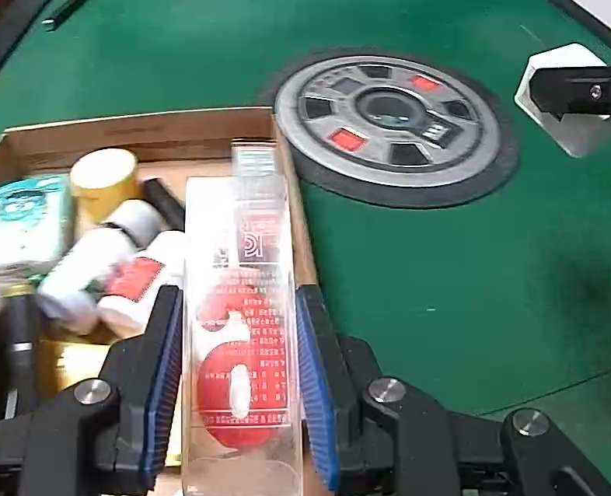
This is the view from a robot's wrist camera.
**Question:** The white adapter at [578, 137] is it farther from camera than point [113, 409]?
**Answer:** yes

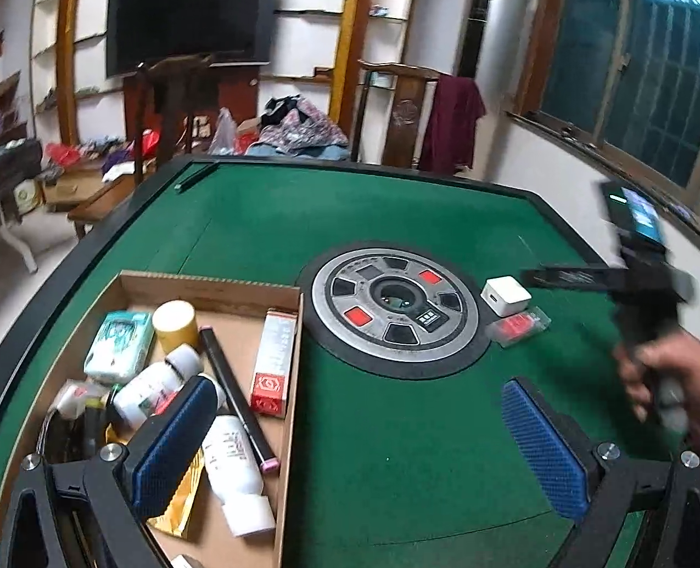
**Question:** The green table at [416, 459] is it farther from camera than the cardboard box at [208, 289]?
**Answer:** no

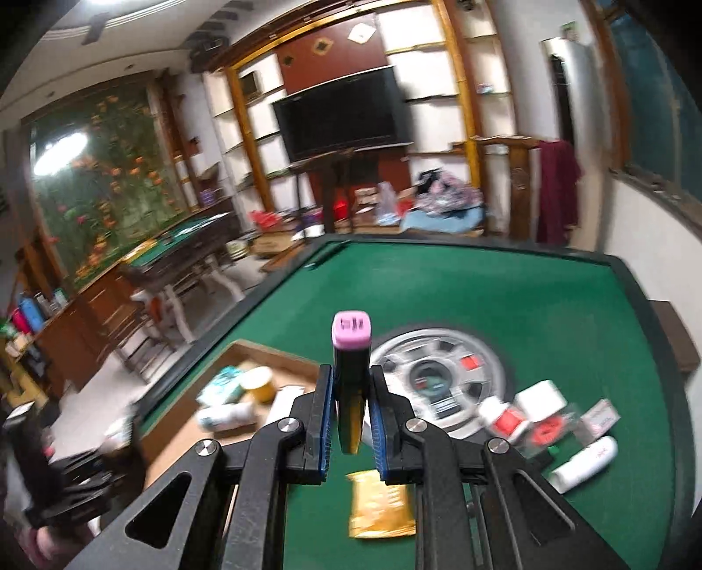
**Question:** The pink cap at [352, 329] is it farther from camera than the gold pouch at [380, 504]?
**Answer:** no

